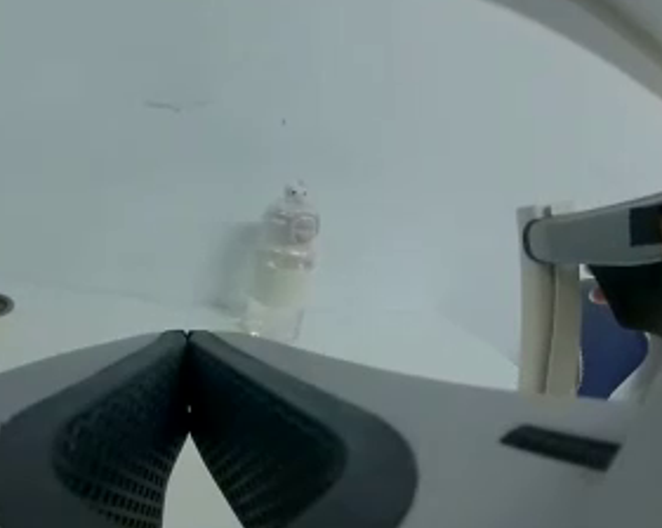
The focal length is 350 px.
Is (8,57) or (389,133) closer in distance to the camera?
(8,57)

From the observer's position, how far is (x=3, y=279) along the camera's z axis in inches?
14.30

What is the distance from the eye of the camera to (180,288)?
19.01 inches

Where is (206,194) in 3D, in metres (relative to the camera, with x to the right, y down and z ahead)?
(-0.163, -0.089, 0.450)

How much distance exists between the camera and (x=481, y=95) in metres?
0.589

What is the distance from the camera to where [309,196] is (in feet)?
1.683

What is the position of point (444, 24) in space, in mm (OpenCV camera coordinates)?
(211, -364, 518)

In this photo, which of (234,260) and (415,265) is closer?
(234,260)

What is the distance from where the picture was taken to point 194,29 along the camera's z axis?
1.198 feet

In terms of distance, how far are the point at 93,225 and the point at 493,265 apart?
697mm

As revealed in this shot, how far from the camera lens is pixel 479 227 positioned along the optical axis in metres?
0.672

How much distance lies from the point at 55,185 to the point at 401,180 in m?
0.510

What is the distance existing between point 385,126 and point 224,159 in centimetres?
24.7

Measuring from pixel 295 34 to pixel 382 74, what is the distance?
14.7 cm

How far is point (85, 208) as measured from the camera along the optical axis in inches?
15.27

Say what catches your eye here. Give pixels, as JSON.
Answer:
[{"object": "pale upright strip", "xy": [545, 298]}]

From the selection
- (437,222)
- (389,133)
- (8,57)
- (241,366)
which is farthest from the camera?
(437,222)

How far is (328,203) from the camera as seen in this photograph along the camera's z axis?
0.529 m
